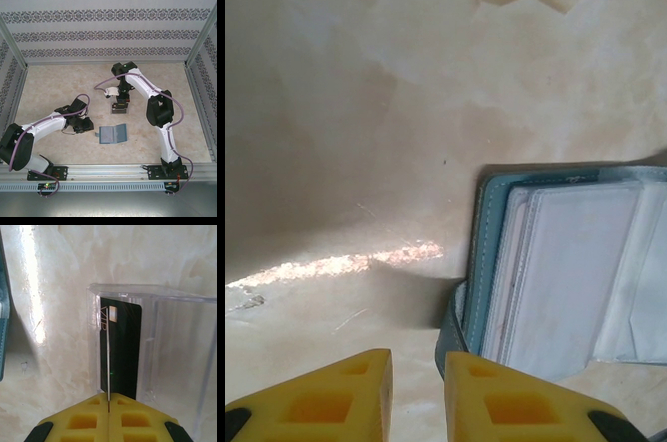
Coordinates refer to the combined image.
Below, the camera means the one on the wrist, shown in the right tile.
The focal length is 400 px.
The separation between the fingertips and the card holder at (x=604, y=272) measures 11.6 cm.
